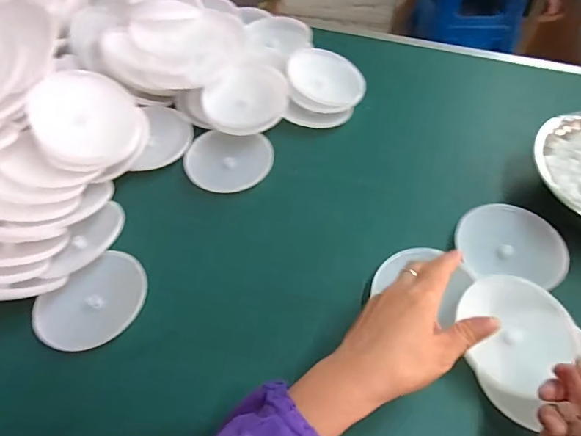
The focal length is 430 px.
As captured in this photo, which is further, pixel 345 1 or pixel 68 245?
pixel 345 1

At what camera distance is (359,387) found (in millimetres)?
292

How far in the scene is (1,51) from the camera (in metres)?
0.456

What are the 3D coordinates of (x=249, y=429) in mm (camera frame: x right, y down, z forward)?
(-27, 136, 275)

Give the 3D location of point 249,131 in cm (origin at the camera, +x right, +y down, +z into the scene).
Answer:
(-5.5, -11.5, 56.5)

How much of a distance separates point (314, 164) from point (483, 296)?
26.0cm

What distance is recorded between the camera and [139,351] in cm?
46.9

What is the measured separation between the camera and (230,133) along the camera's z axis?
0.569 m

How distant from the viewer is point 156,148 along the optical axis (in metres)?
0.559

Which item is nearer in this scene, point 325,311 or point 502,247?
point 502,247

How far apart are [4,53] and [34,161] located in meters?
0.117

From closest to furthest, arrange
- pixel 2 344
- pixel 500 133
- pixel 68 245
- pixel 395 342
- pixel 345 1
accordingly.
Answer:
1. pixel 395 342
2. pixel 2 344
3. pixel 68 245
4. pixel 500 133
5. pixel 345 1

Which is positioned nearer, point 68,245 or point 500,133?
point 68,245

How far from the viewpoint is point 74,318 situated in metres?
0.443

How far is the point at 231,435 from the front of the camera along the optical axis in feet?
0.893

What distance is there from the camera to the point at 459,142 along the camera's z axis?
23.37 inches

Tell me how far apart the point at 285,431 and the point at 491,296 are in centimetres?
27.0

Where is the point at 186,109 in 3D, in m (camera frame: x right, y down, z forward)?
(-0.148, -0.155, 0.607)

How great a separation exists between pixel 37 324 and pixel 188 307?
0.153m

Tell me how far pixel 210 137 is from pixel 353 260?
9.90 inches

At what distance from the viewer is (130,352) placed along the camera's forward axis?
465 millimetres

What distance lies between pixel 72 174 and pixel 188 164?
13.9 cm

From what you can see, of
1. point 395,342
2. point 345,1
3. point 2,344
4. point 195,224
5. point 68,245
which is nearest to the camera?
point 395,342
